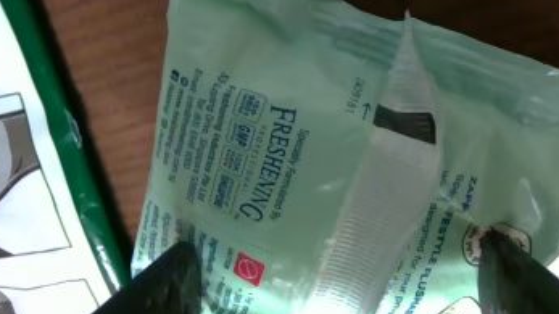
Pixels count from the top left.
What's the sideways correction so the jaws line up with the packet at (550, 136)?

Right 3.6 cm

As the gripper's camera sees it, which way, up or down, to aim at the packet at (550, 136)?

Up

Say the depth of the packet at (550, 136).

About 8.5 cm

